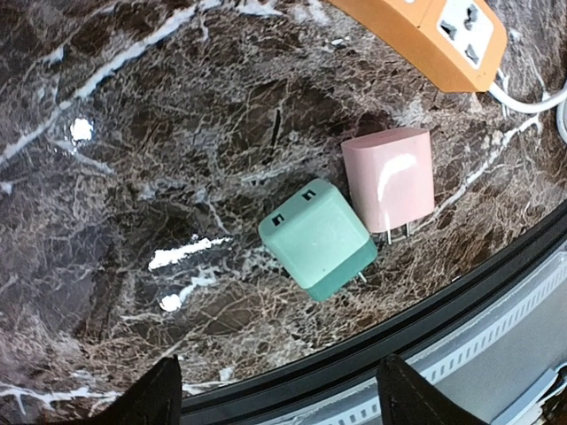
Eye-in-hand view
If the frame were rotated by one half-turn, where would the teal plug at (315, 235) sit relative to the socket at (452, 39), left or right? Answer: right
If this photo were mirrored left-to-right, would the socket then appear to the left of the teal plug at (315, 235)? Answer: yes
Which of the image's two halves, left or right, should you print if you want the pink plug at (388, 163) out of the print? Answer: left
